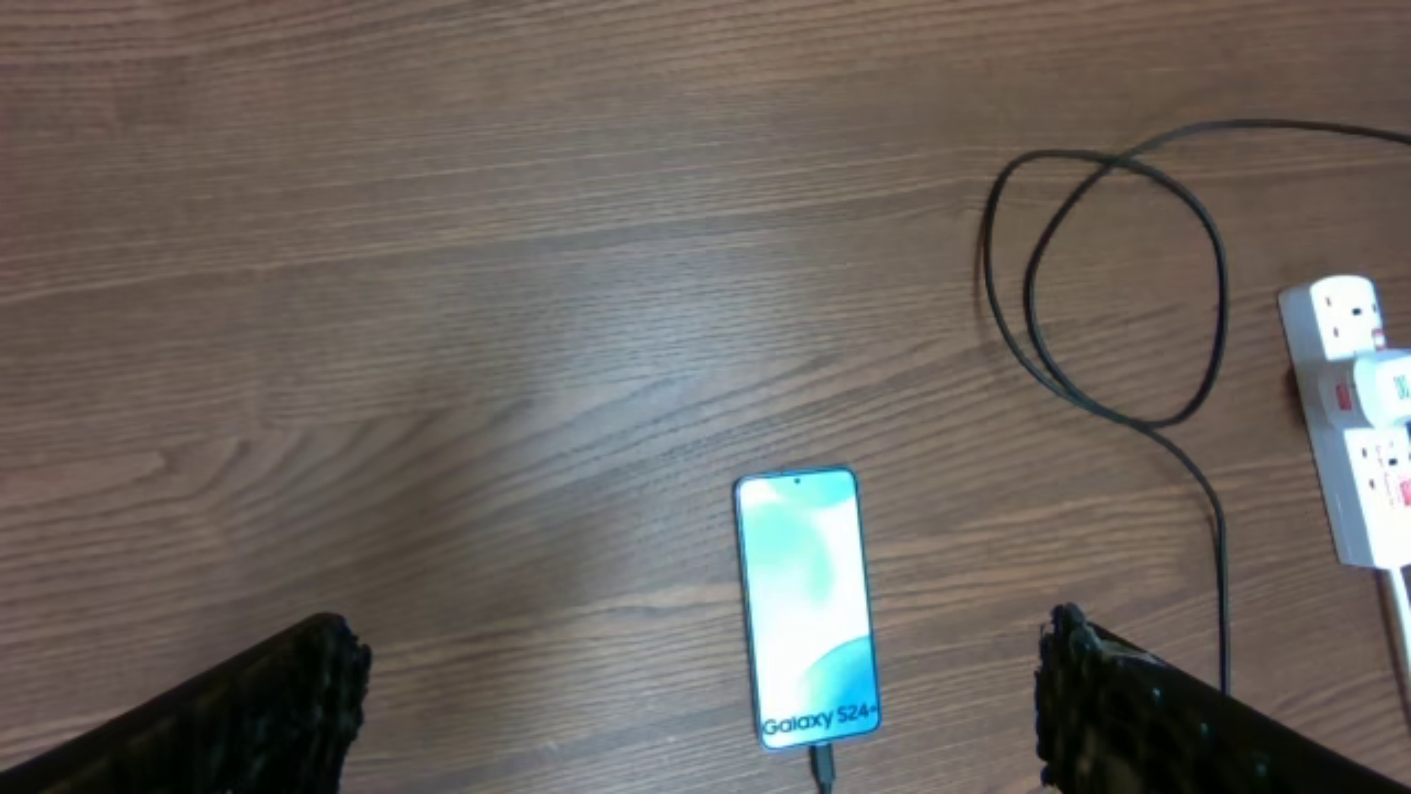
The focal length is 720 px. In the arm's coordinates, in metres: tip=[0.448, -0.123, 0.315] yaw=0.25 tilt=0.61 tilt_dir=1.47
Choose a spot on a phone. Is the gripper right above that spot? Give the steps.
Phone: at (796, 506)
Going straight down, the gripper lands at: (572, 516)
Offset right in the picture ≈ 0.130 m
Offset up in the picture ≈ 0.007 m
Picture right, in the arm's axes = (cos(yaw), sin(yaw)) = (cos(0.25), sin(0.25)) = (0.969, 0.247)
Picture up, in the arm's axes = (-sin(yaw), cos(yaw)) = (-0.247, 0.969)
Move = offset right · picture right + offset up · picture up = 0.130 · (0.969, 0.247) + 0.007 · (-0.247, 0.969) = (0.124, 0.039) m
Target = tip + move = (0.448, -0.123) + (0.124, 0.039) = (0.572, -0.084) m
Length of the move = √(0.124² + 0.039²) = 0.130 m
Lined up (within 0.02 m)? 0.130 ≥ 0.02, so no
